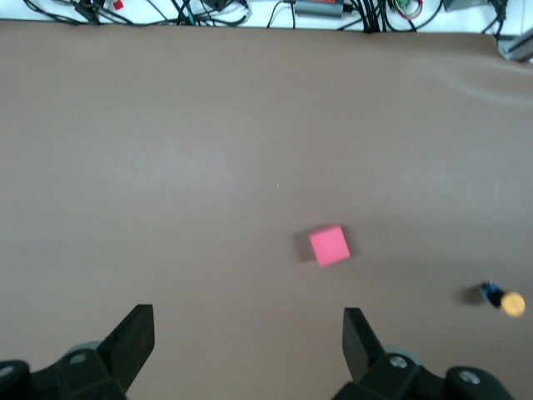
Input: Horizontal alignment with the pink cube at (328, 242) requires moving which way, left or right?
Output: right
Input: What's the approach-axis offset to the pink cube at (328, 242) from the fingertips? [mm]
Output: ~431 millimeters
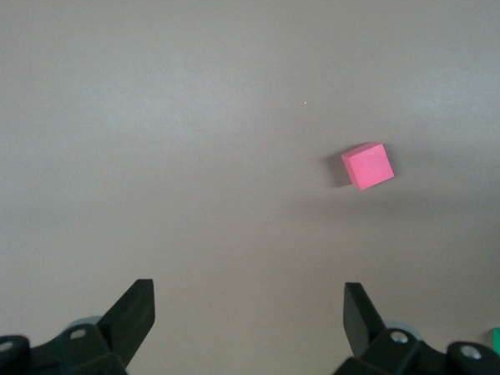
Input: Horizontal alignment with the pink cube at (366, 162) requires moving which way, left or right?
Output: right
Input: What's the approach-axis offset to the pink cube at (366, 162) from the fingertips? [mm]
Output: ~371 millimeters
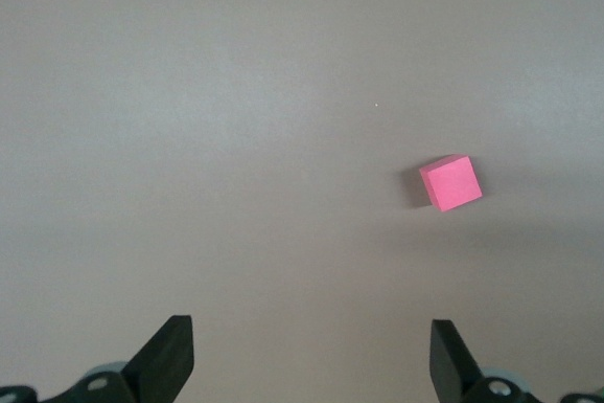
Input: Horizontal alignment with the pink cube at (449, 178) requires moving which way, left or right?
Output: right
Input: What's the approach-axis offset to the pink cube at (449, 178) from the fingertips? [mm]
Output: ~386 millimeters
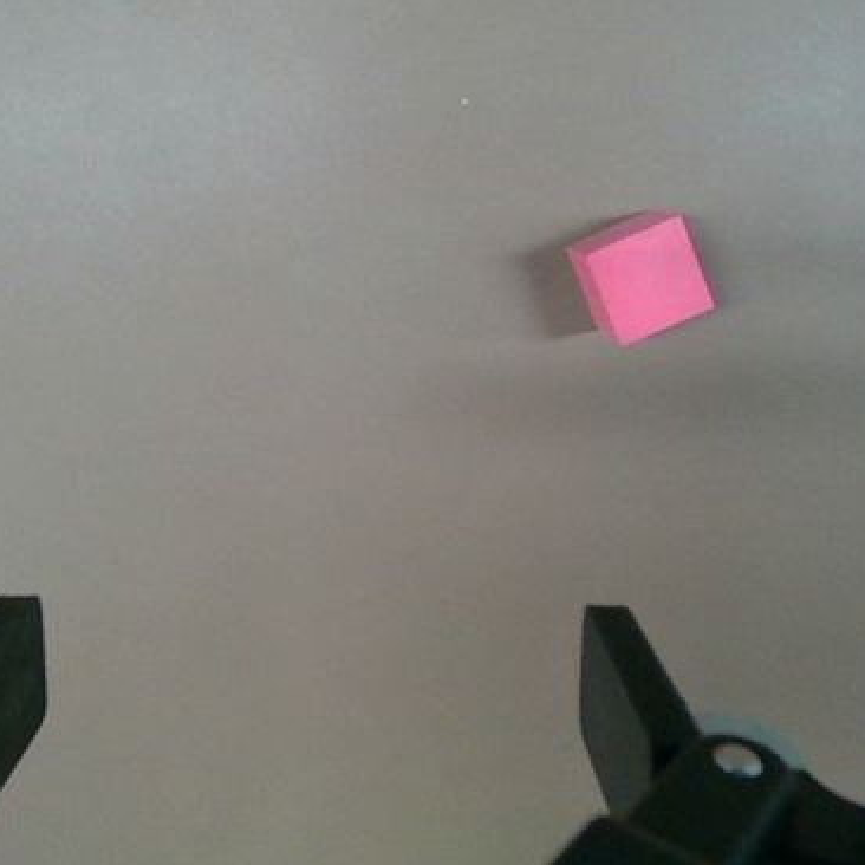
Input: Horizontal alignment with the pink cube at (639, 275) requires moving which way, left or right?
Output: right
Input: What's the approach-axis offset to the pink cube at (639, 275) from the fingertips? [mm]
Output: ~375 millimeters
